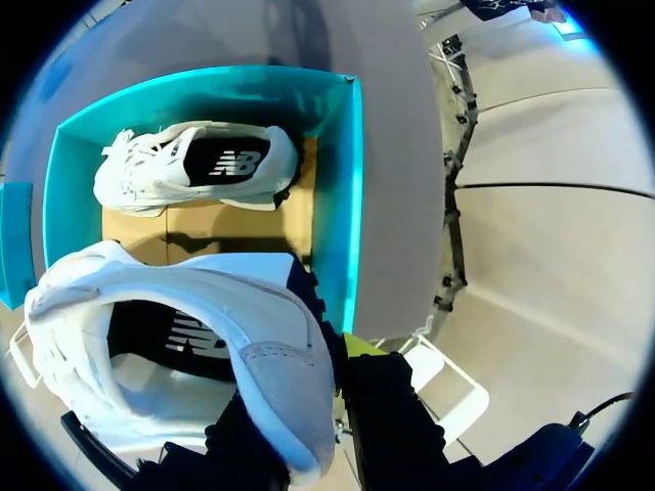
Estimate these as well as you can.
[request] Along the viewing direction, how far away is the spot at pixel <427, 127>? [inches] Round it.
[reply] 13 inches
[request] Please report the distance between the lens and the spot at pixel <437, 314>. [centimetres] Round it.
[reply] 133 centimetres
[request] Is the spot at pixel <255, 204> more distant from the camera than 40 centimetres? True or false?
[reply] False
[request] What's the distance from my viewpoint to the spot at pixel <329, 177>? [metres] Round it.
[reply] 0.22 metres
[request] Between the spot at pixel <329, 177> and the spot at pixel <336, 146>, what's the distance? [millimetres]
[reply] 36 millimetres
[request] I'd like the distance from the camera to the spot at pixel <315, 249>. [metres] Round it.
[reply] 0.28 metres
